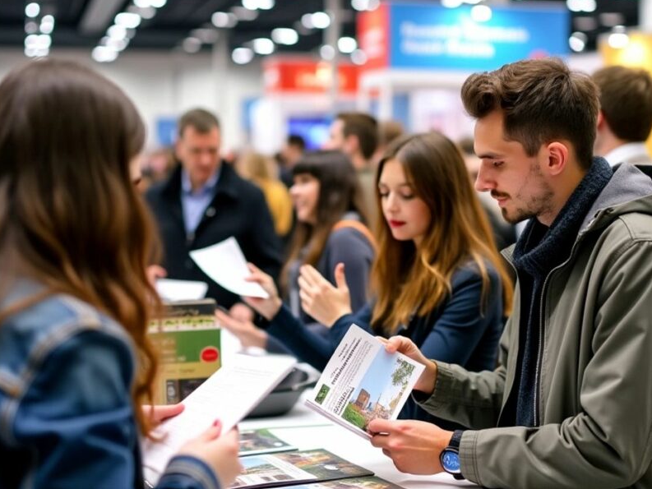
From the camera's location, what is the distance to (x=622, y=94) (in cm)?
321

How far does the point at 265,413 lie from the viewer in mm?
2585

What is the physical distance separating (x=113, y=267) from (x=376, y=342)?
0.89 m

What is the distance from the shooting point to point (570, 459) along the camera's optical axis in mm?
1686

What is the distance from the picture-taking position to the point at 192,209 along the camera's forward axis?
16.5ft

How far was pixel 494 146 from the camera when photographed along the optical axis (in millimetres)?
1922

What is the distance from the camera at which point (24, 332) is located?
1.02m

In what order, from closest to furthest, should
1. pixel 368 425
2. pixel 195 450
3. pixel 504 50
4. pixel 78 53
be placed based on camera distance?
1. pixel 195 450
2. pixel 368 425
3. pixel 504 50
4. pixel 78 53

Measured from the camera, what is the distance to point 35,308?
103cm

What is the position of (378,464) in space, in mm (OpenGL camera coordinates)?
(116, -484, -2058)

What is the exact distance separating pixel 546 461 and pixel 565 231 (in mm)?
449

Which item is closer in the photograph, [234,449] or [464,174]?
[234,449]

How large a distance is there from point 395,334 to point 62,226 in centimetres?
166

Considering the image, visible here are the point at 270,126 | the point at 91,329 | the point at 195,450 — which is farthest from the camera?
the point at 270,126

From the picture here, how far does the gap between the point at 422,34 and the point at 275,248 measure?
410 cm

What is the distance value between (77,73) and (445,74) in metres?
7.53

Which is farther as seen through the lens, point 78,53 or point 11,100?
point 78,53

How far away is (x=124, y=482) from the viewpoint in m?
1.03

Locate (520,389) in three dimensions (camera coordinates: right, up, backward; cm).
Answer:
(41, -30, -196)

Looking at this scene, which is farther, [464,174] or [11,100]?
[464,174]

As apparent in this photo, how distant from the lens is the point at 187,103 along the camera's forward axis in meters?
23.8

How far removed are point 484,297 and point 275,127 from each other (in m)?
13.7

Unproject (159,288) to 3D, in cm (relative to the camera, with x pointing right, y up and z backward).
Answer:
(-67, -18, -377)
